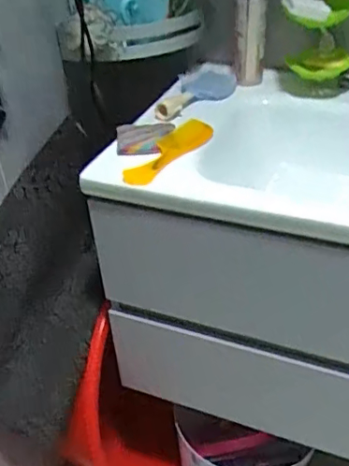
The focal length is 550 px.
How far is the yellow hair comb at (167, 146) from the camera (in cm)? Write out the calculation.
Edge pixels: (124, 182), (207, 124)
Real size ≈ 15.1 cm
Size in pixels = √((207 - 124)² + (182 - 124)²) = 101 px
Depth = focal length × real size / size in pixels = 550 × 15.1 / 101 = 82.2 cm
